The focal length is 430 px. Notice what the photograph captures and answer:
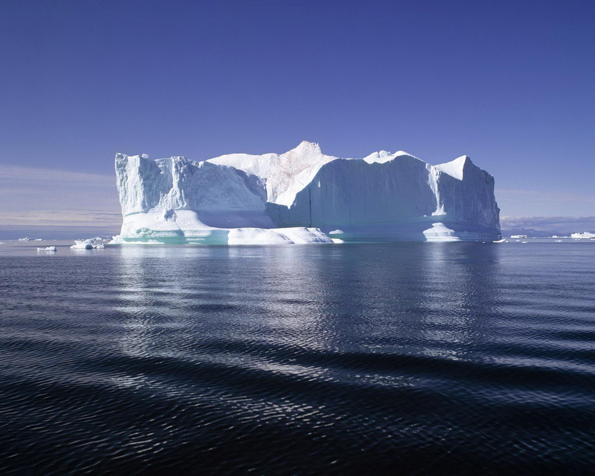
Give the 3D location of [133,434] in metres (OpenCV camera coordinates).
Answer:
(-1.81, 2.17, 4.79)

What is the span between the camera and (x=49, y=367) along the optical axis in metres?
7.15

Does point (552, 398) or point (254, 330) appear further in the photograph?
point (254, 330)

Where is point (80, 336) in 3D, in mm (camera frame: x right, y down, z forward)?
(-4630, 2109, 9273)

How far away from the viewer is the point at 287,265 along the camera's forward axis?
99.8 feet

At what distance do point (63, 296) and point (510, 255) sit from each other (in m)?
40.0

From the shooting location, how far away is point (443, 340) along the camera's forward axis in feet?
29.4

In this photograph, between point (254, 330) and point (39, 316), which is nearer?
point (254, 330)

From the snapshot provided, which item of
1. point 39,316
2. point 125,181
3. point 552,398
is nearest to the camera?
point 552,398

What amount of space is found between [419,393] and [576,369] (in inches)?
115

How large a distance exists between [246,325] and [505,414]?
6449 millimetres

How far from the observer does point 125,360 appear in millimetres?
7668

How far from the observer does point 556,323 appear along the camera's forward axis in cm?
1057

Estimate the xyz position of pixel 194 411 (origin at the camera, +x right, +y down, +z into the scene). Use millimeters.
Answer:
(-1286, 2159, 5402)

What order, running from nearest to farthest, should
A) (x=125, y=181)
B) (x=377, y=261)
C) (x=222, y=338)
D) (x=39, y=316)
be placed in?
1. (x=222, y=338)
2. (x=39, y=316)
3. (x=377, y=261)
4. (x=125, y=181)

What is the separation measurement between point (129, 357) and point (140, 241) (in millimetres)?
67631

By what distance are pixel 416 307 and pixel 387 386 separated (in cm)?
712

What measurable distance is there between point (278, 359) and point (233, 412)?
91.2 inches

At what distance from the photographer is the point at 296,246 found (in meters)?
67.2

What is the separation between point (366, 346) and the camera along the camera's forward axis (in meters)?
8.56

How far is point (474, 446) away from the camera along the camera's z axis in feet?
14.9

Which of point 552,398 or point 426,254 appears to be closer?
point 552,398

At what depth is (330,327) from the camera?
406 inches
